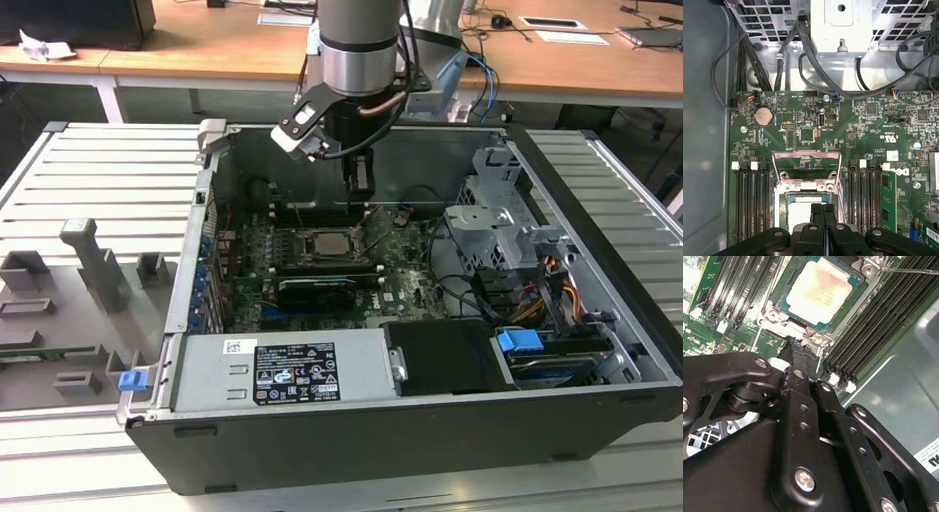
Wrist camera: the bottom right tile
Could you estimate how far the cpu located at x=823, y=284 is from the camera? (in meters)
Around 0.198 m.
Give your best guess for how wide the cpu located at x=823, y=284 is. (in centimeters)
Around 4.4 cm.
